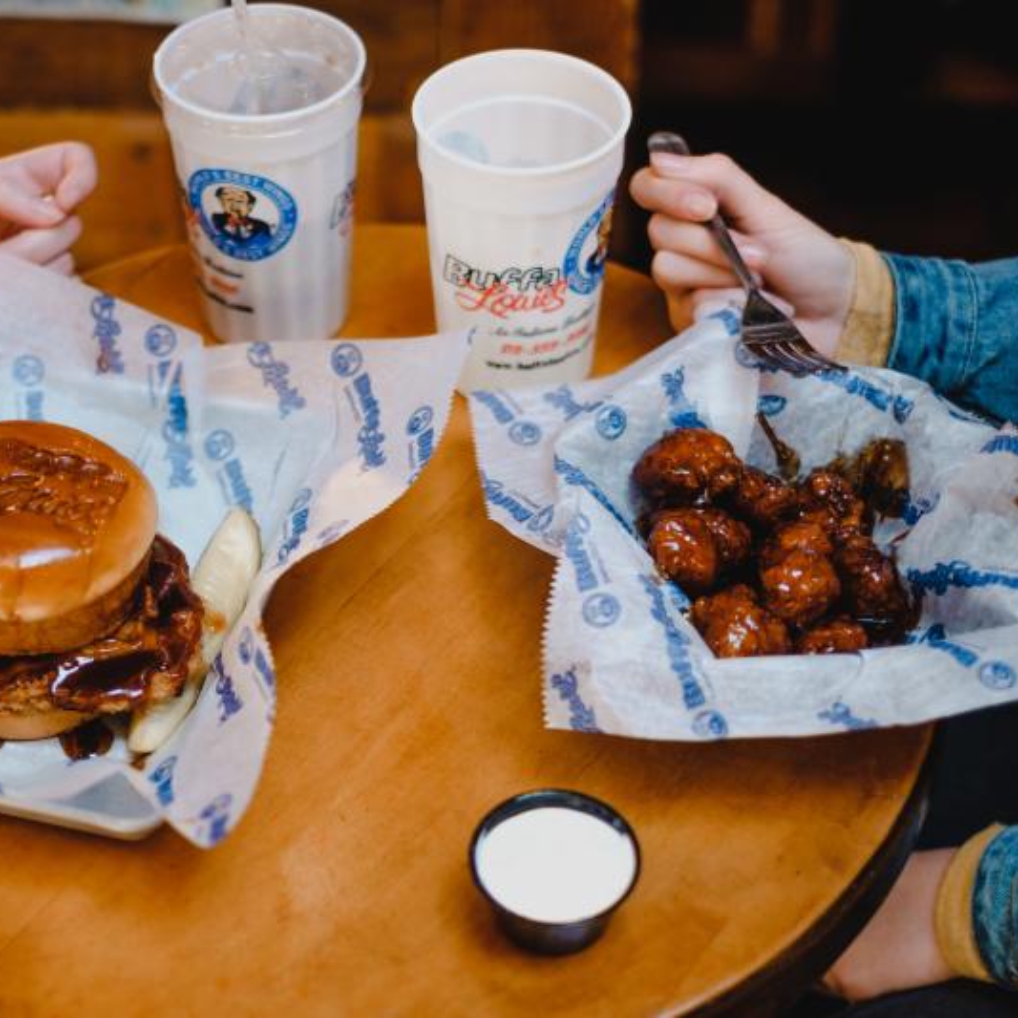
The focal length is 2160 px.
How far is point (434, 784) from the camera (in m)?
0.873
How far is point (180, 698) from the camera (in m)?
0.888
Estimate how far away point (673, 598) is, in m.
0.886
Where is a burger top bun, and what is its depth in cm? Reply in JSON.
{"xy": [21, 522], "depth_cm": 86.7}
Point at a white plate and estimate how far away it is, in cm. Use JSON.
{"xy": [71, 814], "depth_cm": 83.8}
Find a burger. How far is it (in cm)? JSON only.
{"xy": [46, 589], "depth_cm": 85.6}
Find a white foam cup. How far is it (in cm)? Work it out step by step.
Pixel: (522, 207)
Edge pixels: (518, 50), (522, 382)
Apparent span = sqrt((522 - 518)**2 + (382 - 50)**2) = 332 px
True span ~ 15.3 cm
Depth = focal length * true span / apparent span = 2160 * 15.3 / 332 = 99.5 cm
